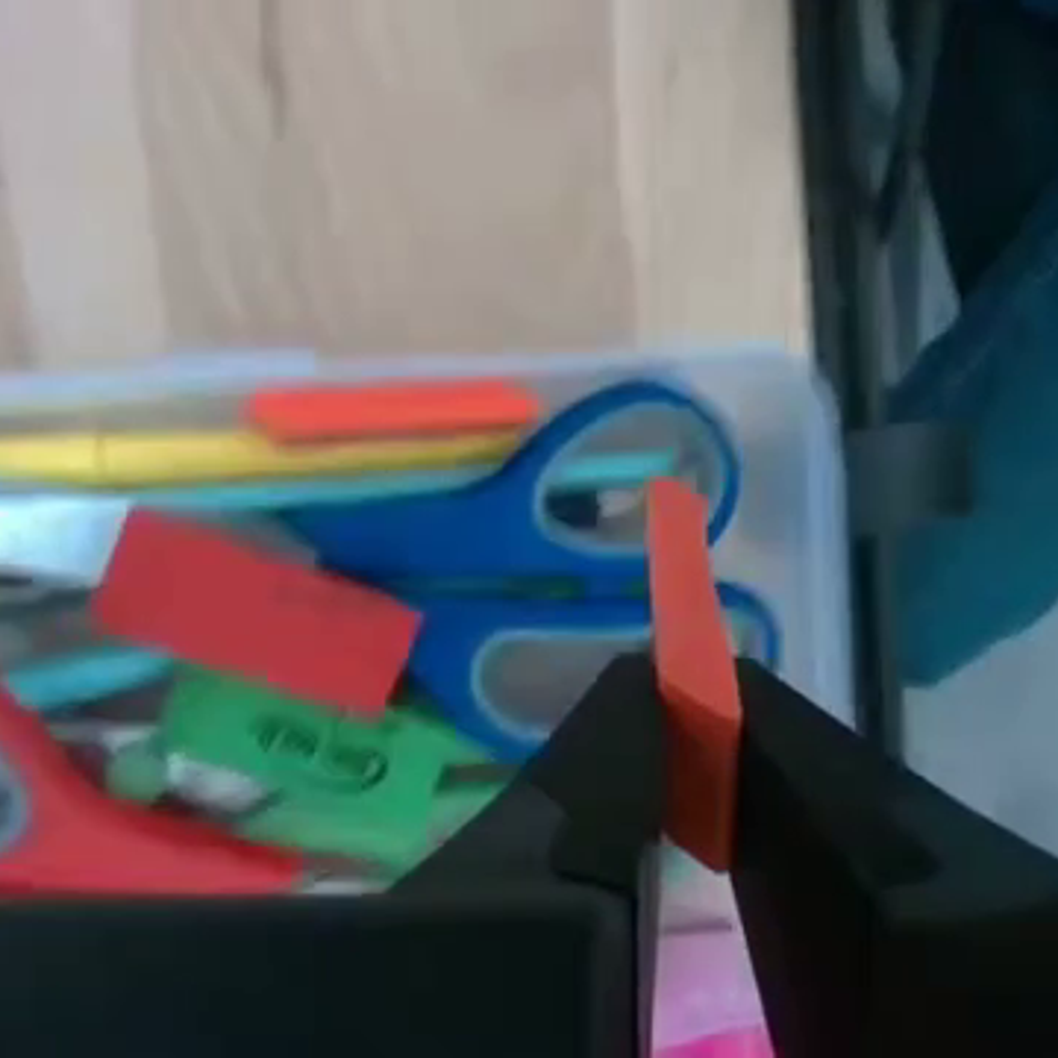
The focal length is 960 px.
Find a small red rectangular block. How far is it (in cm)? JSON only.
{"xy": [239, 612], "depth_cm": 15.5}
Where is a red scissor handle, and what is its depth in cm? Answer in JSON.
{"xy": [83, 841], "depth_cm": 15.3}
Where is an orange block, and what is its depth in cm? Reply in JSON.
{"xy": [697, 680], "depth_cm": 9.4}
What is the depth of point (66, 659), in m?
0.16
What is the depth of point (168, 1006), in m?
0.04
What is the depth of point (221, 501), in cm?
16.2
